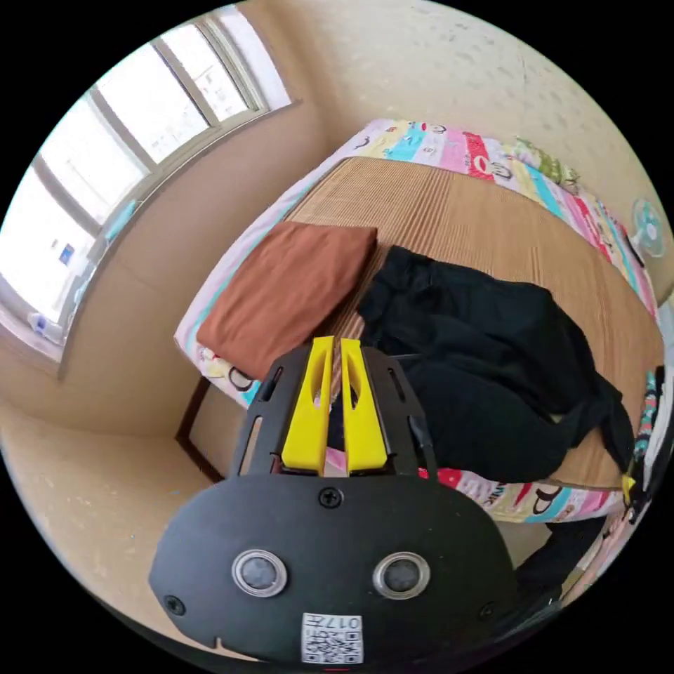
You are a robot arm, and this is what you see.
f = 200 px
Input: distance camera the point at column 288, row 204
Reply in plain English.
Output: Its depth is about 599 millimetres.
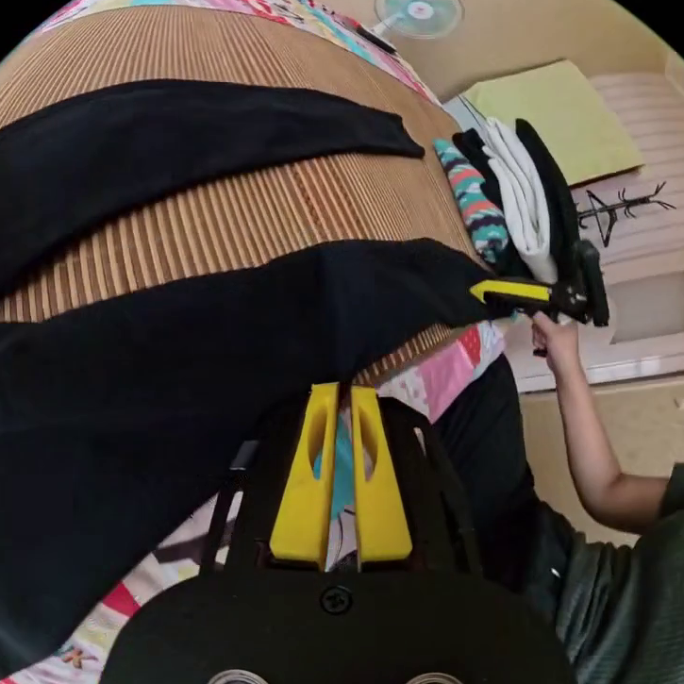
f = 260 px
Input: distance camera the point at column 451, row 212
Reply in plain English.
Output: Its depth is about 571 millimetres.
